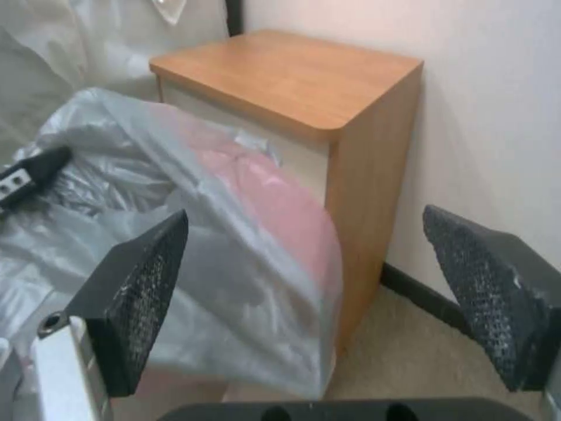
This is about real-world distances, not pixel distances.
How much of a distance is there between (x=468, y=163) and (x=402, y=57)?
19.9 cm

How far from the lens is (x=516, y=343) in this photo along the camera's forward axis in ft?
0.247

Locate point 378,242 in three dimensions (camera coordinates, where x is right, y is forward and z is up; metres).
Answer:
(0.213, 0.624, -0.055)

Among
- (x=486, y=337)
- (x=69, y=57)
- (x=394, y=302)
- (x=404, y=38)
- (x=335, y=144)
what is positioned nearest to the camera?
(x=486, y=337)

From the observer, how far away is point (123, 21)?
53.4 centimetres

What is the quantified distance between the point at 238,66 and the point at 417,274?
21.82 inches

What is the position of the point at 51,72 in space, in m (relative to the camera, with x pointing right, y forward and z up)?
(-0.338, 0.414, 0.150)

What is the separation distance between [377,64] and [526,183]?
307 mm

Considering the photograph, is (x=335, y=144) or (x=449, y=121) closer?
(x=335, y=144)

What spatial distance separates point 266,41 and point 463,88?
15.50 inches

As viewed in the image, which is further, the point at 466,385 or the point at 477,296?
the point at 466,385

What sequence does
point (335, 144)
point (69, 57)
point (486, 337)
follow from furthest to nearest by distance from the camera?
point (69, 57), point (335, 144), point (486, 337)

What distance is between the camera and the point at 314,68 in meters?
0.483

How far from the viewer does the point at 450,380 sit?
0.602m

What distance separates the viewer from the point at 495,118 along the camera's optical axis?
1.623 feet

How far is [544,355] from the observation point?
0.071 m

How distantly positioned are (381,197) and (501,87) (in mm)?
236

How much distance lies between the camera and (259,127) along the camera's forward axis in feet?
1.329

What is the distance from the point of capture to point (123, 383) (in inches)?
3.04

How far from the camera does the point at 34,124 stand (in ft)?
1.401

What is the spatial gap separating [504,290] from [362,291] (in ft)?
1.874

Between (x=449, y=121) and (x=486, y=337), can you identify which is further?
(x=449, y=121)

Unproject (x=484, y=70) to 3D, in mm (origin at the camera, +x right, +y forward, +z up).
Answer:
(346, 482, 178)
